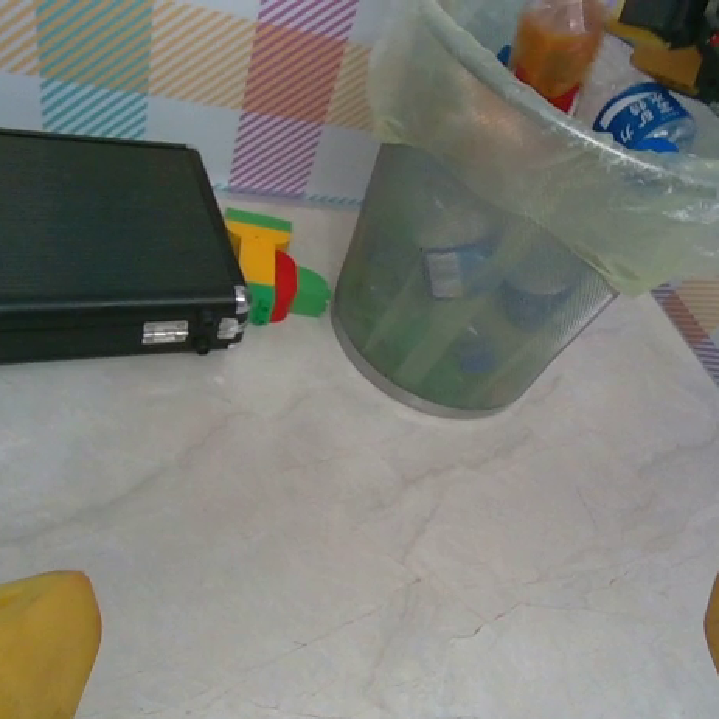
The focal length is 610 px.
<question>For the fingers to point straight at the blue label at (645, 107), how much horizontal and vertical travel is needed? Measure in cm. Number only. Use signs: + is right and down.</question>
<answer>+18, -5</answer>
<question>Are the gripper and the bin at (507, 221) aligned to within 3.7 cm?</question>
<answer>no</answer>
<question>How much reach is still needed along the approach axis to get level with the bin at (507, 221)? Measure in cm. Number only.</question>
<answer>32</answer>
<question>How far does the arm still need to advance before the fingertips are even with the blue label at (645, 107)? Measure in cm. Number only.</question>
<answer>41</answer>
<question>On which side, left or right, of the fingers is the black case at (58, 247)?</question>
<answer>left</answer>
<question>After going 21 cm forward, am I still short of the black case at (58, 247)?</question>
<answer>yes</answer>
